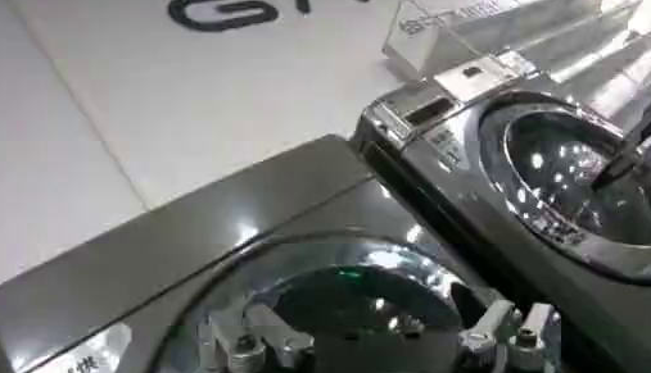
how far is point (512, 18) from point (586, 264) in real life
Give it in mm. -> 2630 mm
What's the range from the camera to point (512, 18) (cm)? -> 289 cm
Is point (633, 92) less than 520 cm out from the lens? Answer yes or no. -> yes
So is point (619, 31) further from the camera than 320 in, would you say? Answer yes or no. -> no
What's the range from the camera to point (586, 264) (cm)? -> 77 cm
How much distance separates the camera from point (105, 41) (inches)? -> 85 in
